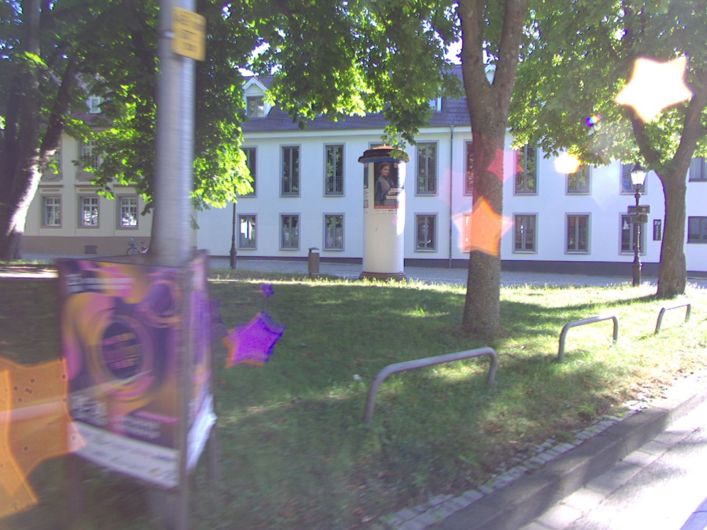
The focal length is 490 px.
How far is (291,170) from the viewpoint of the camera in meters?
32.1

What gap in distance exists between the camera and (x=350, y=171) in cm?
2649

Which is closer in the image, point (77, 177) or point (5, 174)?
point (5, 174)

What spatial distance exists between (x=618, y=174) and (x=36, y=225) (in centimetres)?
3285

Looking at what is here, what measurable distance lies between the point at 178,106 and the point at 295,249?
82.1 feet

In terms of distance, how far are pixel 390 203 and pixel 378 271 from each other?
82.8 inches

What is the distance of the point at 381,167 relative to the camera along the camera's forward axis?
15552mm

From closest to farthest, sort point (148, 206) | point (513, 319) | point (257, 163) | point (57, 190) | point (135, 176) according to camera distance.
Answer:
point (513, 319) → point (148, 206) → point (135, 176) → point (257, 163) → point (57, 190)

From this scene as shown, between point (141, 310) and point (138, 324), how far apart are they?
748 millimetres

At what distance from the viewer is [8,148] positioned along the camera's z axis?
48.8ft

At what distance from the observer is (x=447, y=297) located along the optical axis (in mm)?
9833

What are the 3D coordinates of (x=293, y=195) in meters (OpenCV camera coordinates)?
(-3.32, -3.73, 26.95)

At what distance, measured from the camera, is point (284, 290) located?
9.12m

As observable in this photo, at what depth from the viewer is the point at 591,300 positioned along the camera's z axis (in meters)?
11.0

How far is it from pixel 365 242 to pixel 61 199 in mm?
22539

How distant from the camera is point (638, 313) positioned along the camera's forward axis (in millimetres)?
9437

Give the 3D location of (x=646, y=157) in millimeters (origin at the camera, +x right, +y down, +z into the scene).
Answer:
(7933, -2806, 13646)

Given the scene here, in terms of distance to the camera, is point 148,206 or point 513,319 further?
point 148,206

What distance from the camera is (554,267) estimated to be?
25273 mm

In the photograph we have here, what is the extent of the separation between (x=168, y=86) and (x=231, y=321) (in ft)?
13.7

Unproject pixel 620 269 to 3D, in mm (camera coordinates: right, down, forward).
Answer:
(13070, 198, 24783)

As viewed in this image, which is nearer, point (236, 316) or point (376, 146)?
point (236, 316)

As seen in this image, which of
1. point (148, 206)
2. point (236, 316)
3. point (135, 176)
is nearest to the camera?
point (236, 316)
